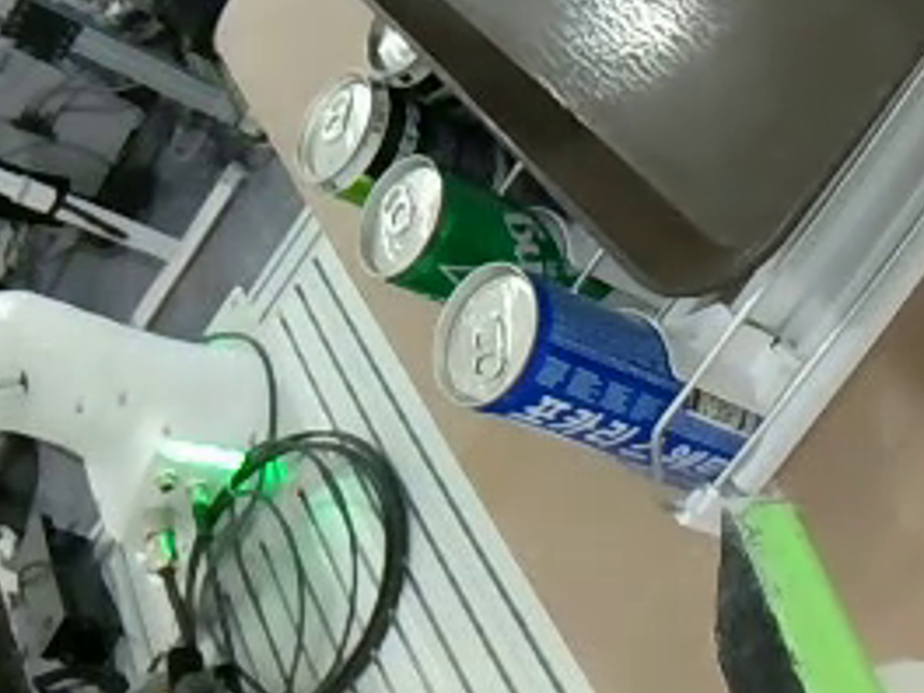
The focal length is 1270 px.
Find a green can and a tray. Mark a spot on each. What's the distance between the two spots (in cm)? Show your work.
Green can: pixel (435, 225), depth ≈ 48.1 cm
Tray: pixel (684, 57), depth ≈ 40.7 cm
Difference across the image ≈ 9.9 cm
Depth difference = 48.1 − 40.7 = 7.4 cm
Distance = √(difference across the image² + depth difference²) = √(9.9² + 7.4²) = 12.4 cm
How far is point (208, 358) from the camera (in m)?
1.051
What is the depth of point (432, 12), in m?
0.534
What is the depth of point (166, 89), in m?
2.773
